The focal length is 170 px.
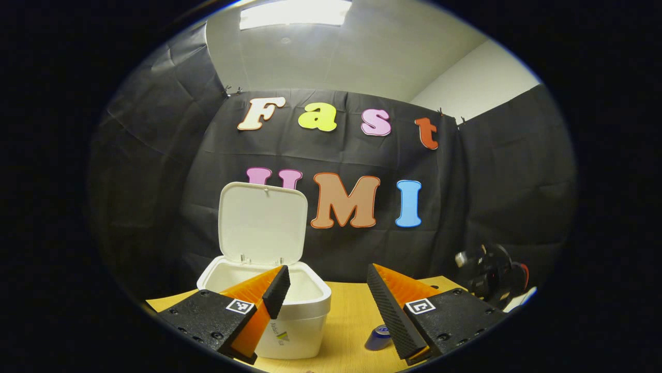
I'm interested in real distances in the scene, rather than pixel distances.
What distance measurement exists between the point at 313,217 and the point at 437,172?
72.9cm

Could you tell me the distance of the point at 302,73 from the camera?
178.1 centimetres

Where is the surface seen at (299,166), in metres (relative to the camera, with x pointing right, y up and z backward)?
(-0.152, 0.115, -0.771)

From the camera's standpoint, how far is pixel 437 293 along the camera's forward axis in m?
0.07

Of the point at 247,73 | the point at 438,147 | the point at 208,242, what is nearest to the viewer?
the point at 208,242

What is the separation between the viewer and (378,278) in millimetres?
106

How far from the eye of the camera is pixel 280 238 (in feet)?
1.00

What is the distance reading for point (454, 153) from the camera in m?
0.78

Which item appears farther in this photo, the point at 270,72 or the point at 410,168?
the point at 270,72

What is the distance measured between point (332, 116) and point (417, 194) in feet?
2.24

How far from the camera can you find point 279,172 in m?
0.76

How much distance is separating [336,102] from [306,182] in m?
0.62

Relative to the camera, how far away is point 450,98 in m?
1.18

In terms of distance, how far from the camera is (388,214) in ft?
2.49

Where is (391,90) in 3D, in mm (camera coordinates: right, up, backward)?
(951, 1720, -2008)

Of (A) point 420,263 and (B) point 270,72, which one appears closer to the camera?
(A) point 420,263

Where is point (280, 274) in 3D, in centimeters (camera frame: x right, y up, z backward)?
(-4.3, -8.3, -11.6)

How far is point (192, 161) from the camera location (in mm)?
714

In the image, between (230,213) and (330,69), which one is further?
(330,69)

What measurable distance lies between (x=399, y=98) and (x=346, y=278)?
9.168ft

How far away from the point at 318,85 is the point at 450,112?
74.27 inches

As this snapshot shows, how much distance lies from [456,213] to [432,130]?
619 mm

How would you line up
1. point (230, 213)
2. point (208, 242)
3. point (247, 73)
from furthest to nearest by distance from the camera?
point (247, 73) → point (208, 242) → point (230, 213)
